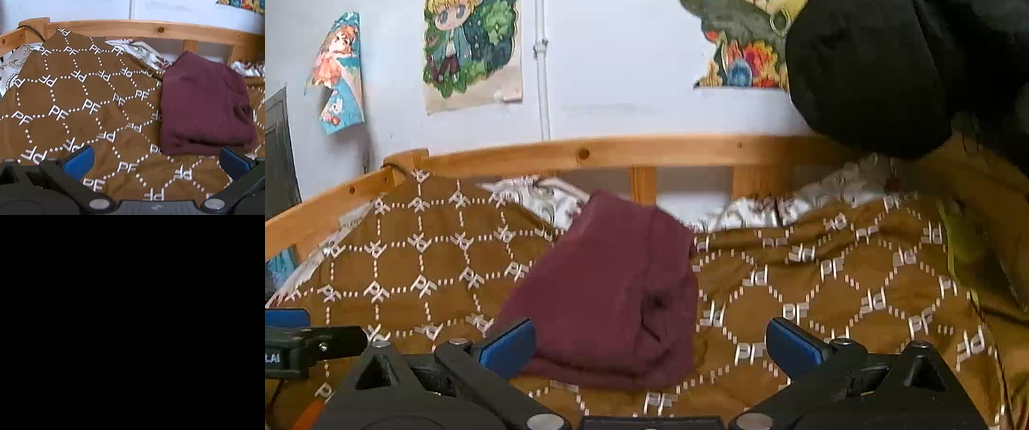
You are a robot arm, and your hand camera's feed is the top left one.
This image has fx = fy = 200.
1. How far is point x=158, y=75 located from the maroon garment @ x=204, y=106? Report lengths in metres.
about 0.190 m
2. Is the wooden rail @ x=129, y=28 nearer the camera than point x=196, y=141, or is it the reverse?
point x=196, y=141
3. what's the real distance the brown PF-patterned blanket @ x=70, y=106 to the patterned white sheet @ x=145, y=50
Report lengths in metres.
about 0.355 m
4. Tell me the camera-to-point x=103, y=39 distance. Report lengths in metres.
about 0.611 m
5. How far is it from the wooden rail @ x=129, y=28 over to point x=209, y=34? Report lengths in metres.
about 0.276 m
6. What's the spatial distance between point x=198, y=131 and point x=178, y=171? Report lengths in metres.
about 0.080 m
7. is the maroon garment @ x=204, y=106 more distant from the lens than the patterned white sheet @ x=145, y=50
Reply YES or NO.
NO
